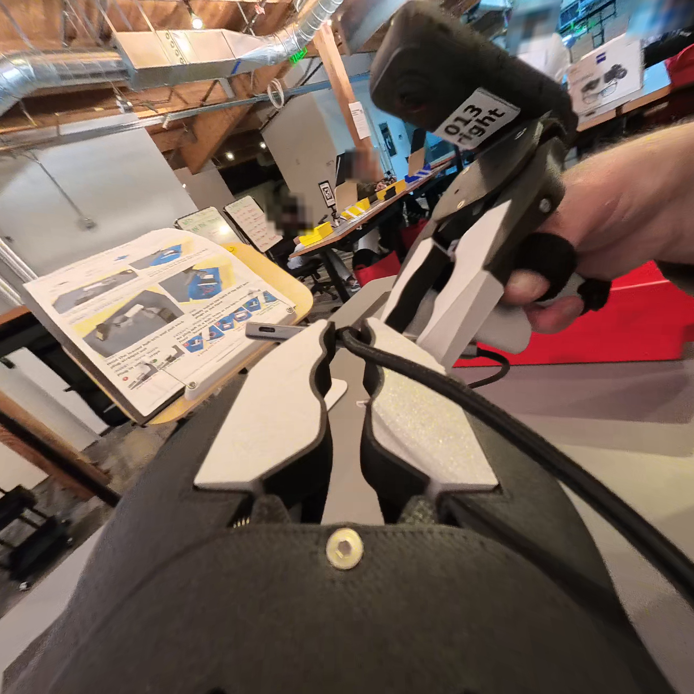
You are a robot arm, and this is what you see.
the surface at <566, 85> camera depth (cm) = 143.1
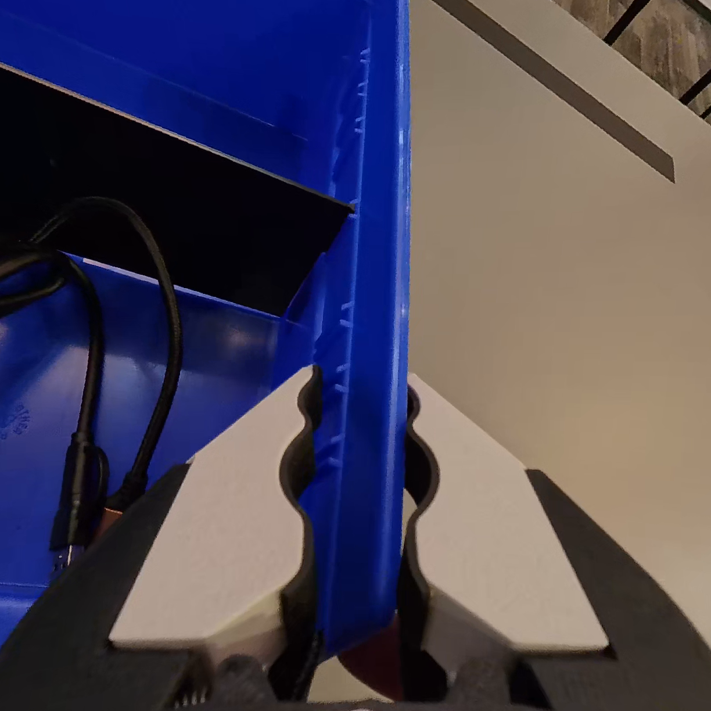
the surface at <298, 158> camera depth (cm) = 29.1
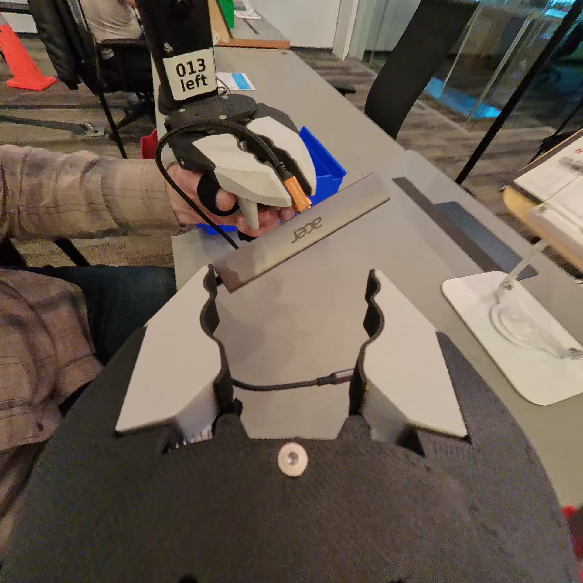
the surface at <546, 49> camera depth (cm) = 119.0
